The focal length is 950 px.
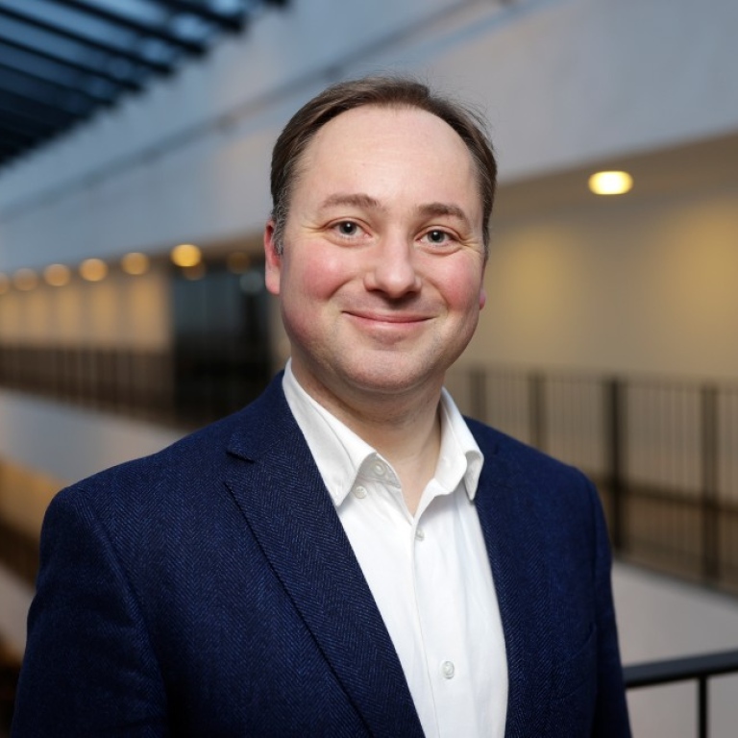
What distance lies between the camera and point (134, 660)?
4.50 ft

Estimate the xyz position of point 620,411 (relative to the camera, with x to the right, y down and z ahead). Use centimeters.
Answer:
(222, 38, 841)

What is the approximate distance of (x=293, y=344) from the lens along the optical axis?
163 centimetres

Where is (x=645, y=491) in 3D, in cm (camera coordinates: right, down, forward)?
(284, 126, 977)

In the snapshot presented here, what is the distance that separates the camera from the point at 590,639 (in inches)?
70.5

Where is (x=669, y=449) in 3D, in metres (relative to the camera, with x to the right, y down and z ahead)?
(3.02, 0.81, 9.58)

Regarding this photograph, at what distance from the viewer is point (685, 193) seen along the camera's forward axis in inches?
365

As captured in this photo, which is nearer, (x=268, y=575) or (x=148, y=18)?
(x=268, y=575)

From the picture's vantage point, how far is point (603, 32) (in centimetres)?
677

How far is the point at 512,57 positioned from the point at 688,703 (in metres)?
5.09

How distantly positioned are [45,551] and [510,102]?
22.4ft

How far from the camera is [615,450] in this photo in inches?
296

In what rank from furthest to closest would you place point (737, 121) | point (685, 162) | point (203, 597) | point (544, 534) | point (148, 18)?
point (148, 18), point (685, 162), point (737, 121), point (544, 534), point (203, 597)

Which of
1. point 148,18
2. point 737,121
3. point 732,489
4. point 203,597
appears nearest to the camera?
point 203,597

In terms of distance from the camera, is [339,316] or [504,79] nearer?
[339,316]

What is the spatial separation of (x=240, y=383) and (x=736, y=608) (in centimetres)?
1102

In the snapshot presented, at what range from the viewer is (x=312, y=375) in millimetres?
1628

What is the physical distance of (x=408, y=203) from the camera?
1.51 metres

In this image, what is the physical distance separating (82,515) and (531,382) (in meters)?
9.80

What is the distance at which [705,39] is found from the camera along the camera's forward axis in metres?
5.99

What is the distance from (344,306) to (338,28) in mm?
9253

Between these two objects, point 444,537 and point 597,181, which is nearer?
point 444,537

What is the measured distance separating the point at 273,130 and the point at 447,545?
10128 mm
